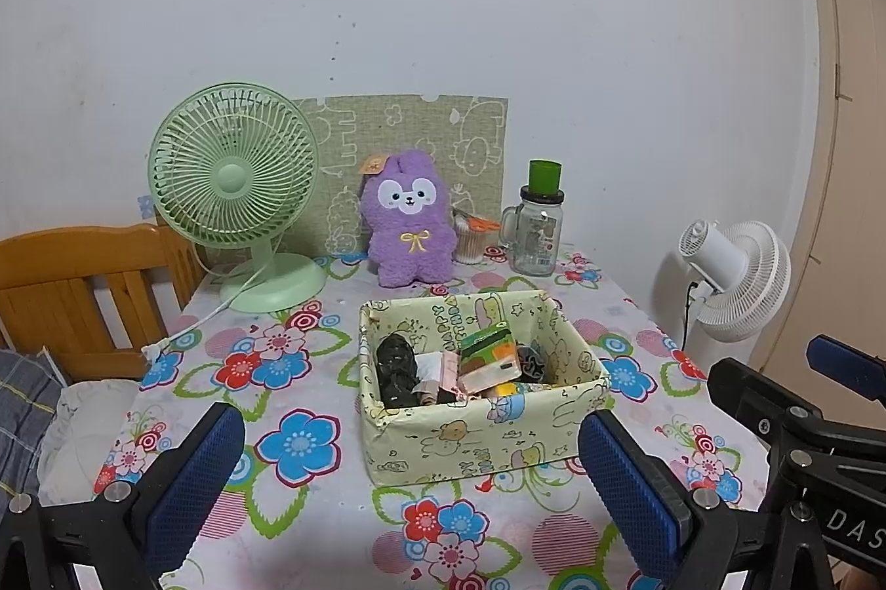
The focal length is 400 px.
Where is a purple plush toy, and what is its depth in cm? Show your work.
Pixel: (402, 200)
Opposite edges: (369, 224), (447, 212)
Apparent size = √((447 − 369)² + (224 − 212)²) = 79 px
Actual size ≈ 12.5 cm
Distance = focal length × actual size ÷ apparent size = 400 × 12.5 ÷ 79 = 63.3 cm
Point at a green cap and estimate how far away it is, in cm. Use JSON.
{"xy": [543, 174], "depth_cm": 58.4}
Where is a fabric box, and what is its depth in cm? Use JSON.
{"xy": [482, 434], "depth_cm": 28.3}
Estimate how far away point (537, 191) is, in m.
0.598
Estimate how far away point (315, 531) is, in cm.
27.6
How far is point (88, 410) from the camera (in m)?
0.471
